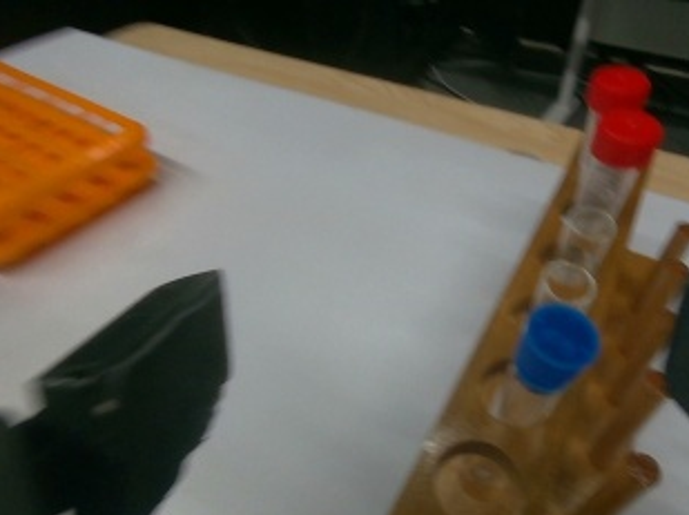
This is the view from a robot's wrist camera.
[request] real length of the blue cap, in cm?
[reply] 2.0cm
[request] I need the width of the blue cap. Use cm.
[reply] 1.4cm
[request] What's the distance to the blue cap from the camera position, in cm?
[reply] 10.7cm
